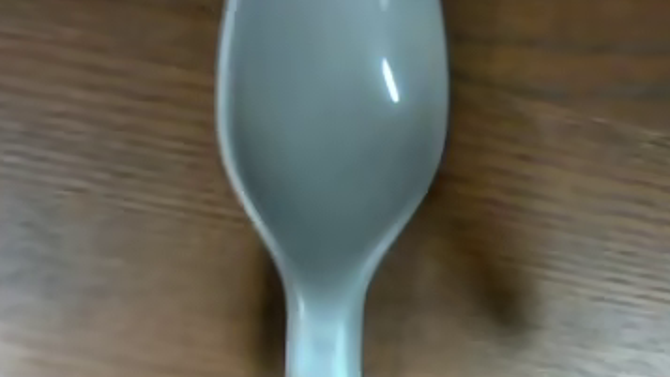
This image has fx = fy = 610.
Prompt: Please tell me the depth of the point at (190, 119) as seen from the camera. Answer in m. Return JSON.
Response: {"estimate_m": 0.101}

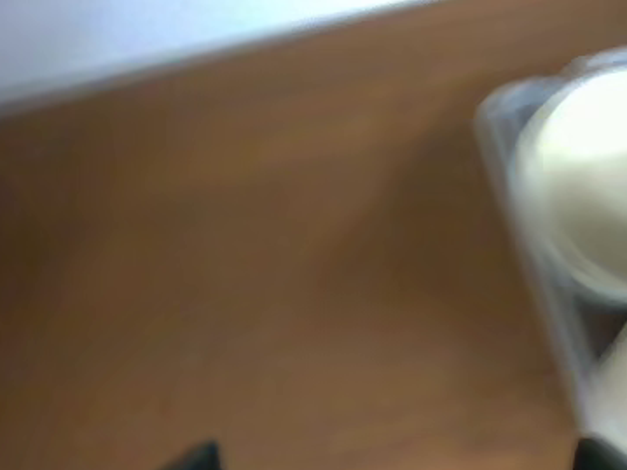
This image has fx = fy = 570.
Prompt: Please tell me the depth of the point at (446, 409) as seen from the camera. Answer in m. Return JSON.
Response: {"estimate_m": 0.417}

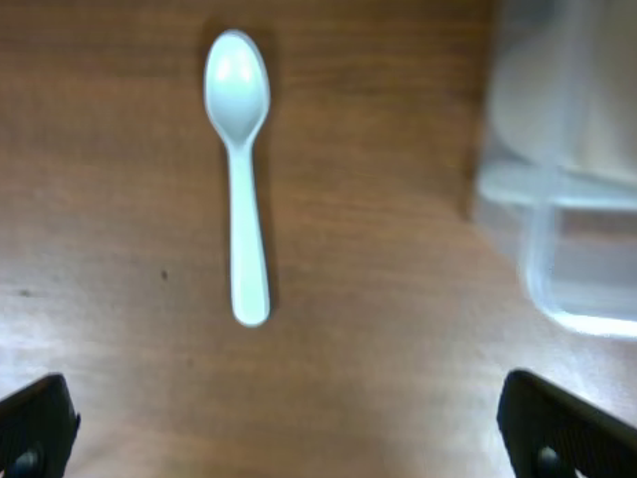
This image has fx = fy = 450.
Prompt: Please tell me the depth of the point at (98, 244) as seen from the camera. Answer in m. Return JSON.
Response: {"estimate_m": 0.260}

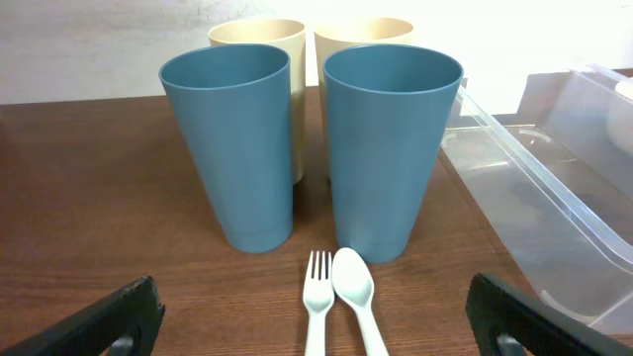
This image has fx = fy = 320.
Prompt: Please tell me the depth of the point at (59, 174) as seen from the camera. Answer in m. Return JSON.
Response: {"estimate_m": 0.412}

